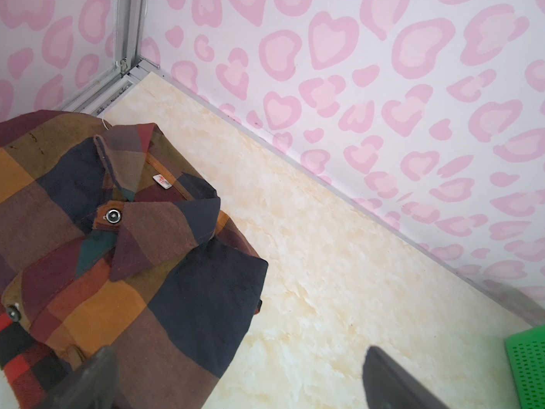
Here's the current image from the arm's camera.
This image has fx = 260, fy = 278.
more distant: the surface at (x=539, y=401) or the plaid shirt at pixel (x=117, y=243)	The surface at (x=539, y=401).
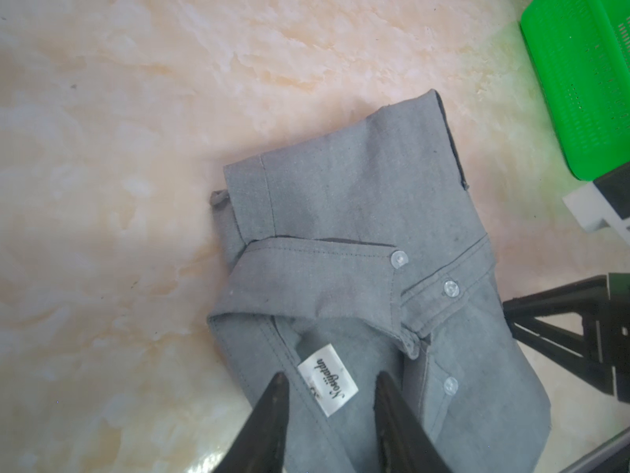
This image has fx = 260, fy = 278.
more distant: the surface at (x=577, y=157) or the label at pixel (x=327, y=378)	The surface at (x=577, y=157).
